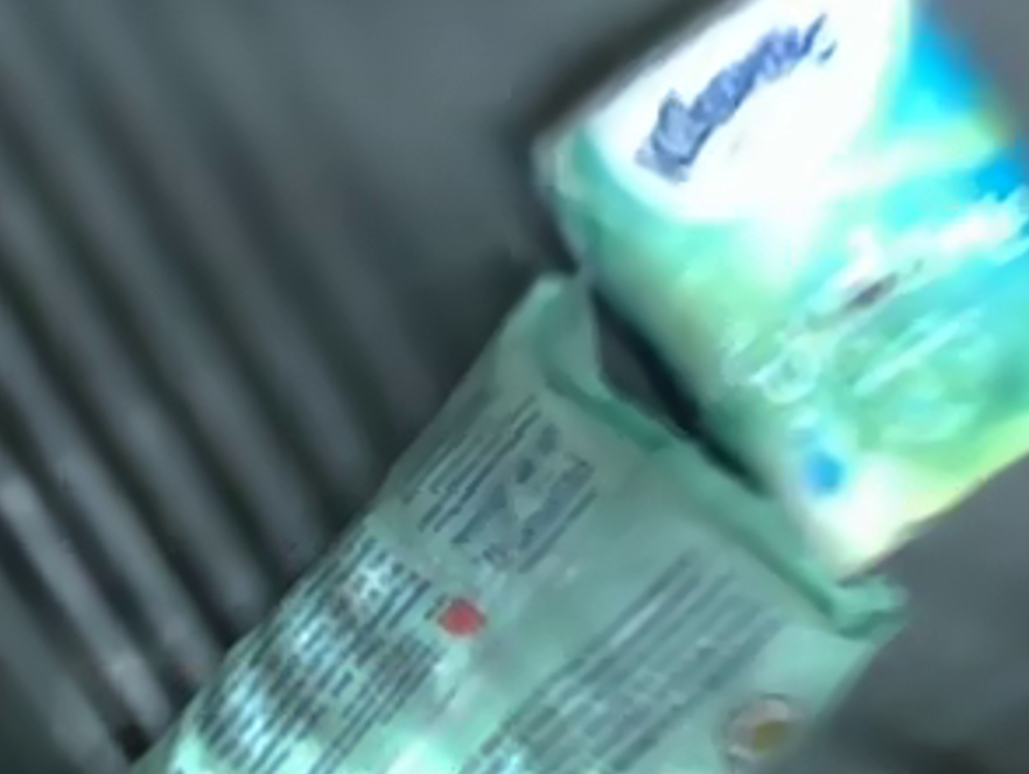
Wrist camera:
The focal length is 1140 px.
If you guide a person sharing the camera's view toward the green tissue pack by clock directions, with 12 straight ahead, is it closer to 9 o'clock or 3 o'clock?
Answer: 3 o'clock.
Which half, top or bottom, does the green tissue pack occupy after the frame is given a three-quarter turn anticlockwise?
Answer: Bottom.
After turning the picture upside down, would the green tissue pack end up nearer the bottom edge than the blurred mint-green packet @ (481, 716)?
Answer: Yes.
